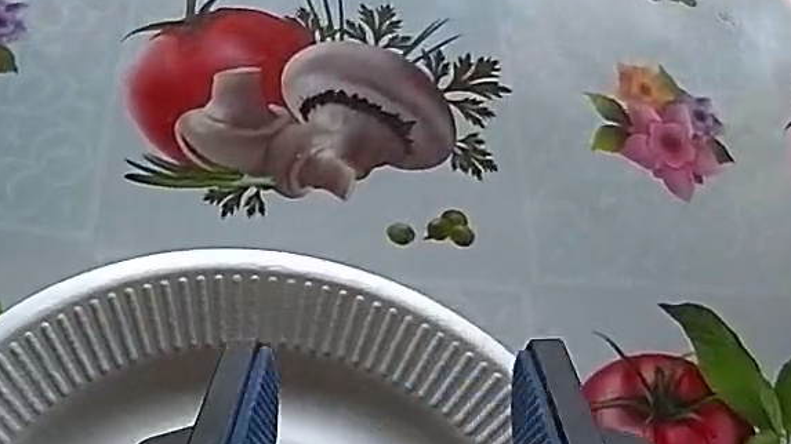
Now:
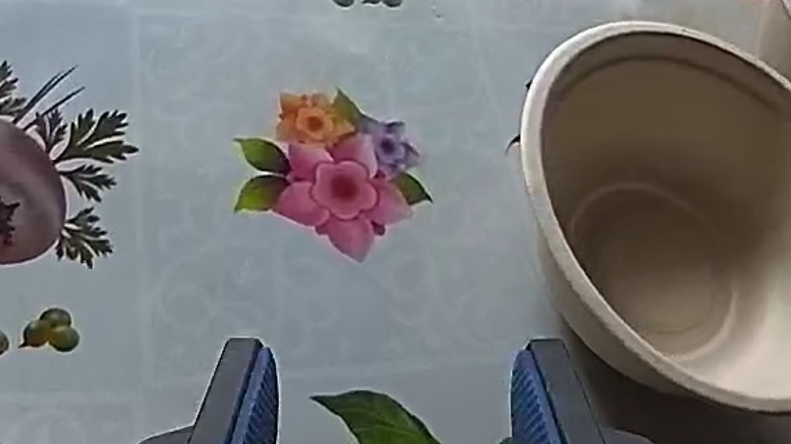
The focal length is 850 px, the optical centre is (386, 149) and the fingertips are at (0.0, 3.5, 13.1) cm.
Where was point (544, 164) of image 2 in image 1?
out of view
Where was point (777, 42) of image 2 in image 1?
out of view
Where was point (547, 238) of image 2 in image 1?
out of view
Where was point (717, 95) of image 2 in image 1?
out of view
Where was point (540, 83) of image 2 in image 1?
out of view
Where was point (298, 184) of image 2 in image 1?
[638, 135]
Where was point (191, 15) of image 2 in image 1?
out of view
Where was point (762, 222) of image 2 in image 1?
out of view
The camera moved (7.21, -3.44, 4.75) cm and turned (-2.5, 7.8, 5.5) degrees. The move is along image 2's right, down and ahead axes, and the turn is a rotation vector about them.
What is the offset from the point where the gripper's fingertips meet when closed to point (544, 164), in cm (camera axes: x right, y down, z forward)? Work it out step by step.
Match in image 1: out of view, so can't triangulate
Depth ≈ 23.5 cm
Right of the camera = (x − centre x) × depth / focal length = (544 − 386) × 23.5 / 850 = 4.4 cm
Down from the camera = (y − centre y) × depth / focal length = (164 − 149) × 23.5 / 850 = 0.4 cm
From the fingertips = (right, down, depth) − fingertips = (4.4, 0.4, 23.5) − (0.0, 3.5, 13.1) = (4.4, -3.1, 10.4) cm
Between the fingers? no
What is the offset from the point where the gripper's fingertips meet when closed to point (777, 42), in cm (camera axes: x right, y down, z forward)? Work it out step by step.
Match in image 1: out of view, so can't triangulate
Depth ≈ 31.5 cm
Right of the camera ≈ 15.8 cm
Down from the camera ≈ -4.3 cm
From the fingertips = (right, down, depth) − fingertips = (15.8, -4.3, 31.5) − (0.0, 3.5, 13.1) = (15.8, -7.8, 18.4) cm
Between the fingers? no
